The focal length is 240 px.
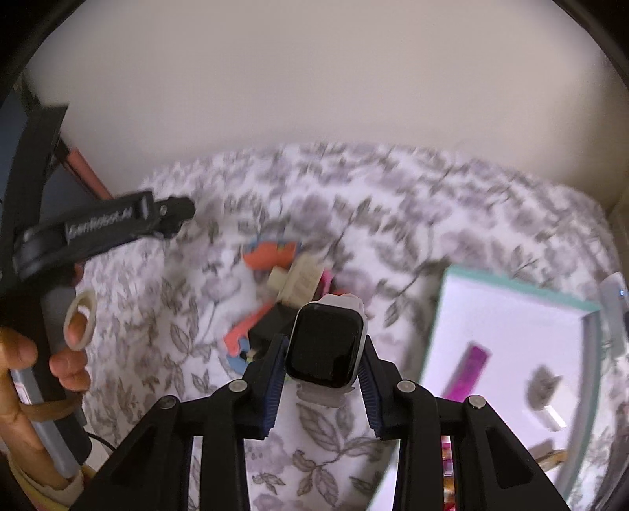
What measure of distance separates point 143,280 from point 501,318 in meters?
0.538

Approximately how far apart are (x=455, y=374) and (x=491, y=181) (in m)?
0.295

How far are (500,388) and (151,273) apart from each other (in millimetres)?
531

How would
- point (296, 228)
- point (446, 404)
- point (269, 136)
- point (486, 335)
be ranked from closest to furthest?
point (446, 404)
point (486, 335)
point (296, 228)
point (269, 136)

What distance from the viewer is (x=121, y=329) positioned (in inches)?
12.68

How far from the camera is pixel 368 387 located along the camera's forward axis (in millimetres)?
86

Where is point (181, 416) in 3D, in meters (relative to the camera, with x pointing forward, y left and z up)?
(0.061, 0.046, -0.046)

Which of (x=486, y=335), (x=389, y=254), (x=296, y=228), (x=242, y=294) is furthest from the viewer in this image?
(x=296, y=228)

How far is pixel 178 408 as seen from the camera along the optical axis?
0.202 feet

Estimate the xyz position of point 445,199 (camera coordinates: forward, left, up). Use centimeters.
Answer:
(28.8, -17.4, 10.7)

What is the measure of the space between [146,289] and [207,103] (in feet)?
1.420

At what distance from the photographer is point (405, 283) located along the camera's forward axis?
0.815 ft

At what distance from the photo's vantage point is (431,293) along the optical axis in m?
0.236

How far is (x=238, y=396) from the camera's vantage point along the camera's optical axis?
0.071 metres

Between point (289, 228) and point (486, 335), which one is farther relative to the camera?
point (289, 228)

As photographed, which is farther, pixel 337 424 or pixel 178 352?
pixel 178 352

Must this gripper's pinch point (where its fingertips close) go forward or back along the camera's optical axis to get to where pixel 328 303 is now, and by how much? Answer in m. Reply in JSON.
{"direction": "back", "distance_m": 0.025}

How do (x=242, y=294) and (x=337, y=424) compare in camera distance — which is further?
(x=242, y=294)

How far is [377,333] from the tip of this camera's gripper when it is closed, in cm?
11.8

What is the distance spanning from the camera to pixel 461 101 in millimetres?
259

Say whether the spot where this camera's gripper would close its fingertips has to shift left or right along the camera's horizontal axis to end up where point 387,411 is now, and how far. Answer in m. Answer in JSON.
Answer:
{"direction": "right", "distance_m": 0.021}

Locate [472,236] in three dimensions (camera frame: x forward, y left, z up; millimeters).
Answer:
(252, -189, 50)

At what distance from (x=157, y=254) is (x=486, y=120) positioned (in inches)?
25.06

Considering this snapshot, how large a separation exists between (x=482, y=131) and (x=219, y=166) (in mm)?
546

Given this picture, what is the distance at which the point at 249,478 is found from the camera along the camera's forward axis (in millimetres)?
180

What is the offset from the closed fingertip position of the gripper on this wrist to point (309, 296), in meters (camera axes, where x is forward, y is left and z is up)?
(0.109, 0.011, 0.017)

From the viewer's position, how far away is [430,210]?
0.284 metres
